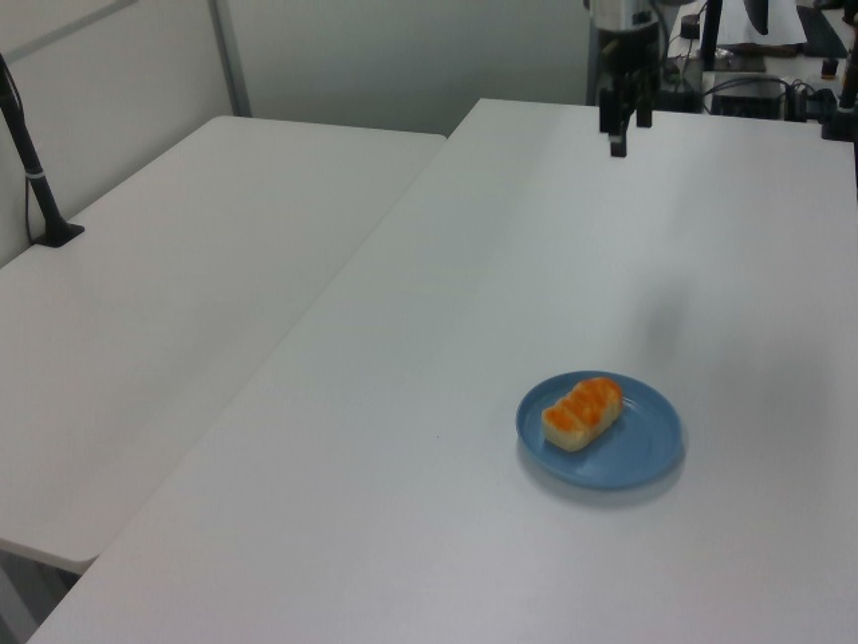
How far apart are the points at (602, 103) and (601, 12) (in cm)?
11.1
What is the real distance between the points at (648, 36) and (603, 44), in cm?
5.5
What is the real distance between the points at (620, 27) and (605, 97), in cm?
8.5
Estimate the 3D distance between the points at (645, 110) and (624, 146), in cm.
9.3
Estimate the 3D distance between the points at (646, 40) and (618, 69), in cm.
4.7
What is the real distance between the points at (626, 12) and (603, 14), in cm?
2.9
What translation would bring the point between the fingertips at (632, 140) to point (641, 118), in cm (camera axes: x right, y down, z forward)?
1.9, -3.5, 2.1
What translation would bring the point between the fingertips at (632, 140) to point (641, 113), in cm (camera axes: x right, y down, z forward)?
1.7, -4.2, 1.6
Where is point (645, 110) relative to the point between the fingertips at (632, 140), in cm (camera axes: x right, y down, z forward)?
2.1, -4.4, 1.0
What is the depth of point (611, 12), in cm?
100.1
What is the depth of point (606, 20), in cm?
101.3
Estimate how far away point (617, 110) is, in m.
1.048
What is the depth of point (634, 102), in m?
1.075
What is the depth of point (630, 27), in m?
1.005
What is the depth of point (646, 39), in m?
1.024
